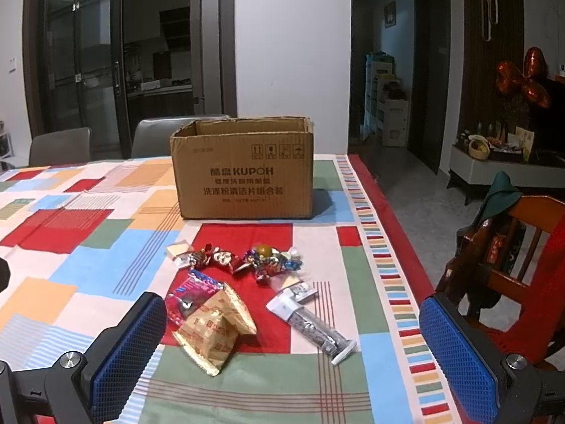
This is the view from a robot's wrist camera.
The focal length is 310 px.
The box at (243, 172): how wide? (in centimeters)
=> About 22.9 cm.
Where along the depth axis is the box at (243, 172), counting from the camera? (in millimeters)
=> About 488 mm.
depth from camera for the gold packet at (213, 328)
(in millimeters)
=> About 266 mm.
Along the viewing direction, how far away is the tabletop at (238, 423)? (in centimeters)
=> About 20.7 cm.
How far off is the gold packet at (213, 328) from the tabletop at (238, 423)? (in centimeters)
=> About 9.3 cm.
